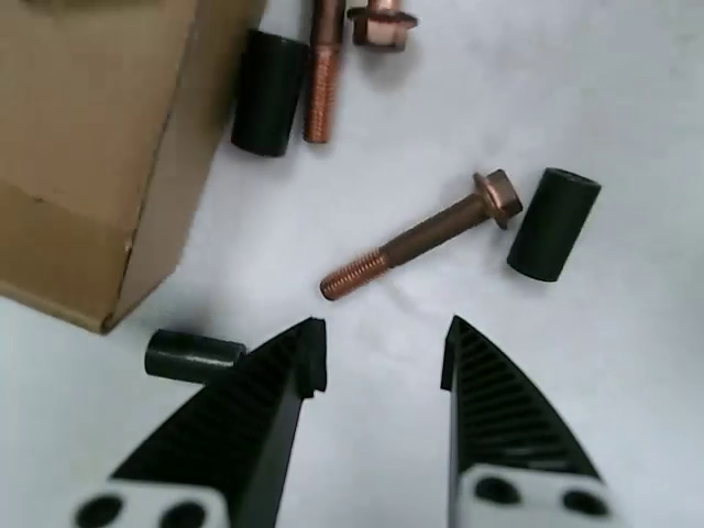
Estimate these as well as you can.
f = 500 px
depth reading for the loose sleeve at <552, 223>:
16.6 centimeters.
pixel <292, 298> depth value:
20.4 centimeters.
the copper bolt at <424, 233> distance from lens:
17.7 centimeters.
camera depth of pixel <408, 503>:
23.5 centimeters.
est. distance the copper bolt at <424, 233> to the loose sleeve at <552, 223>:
4.3 centimeters.
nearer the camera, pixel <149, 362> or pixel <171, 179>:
Pixel <171, 179>.
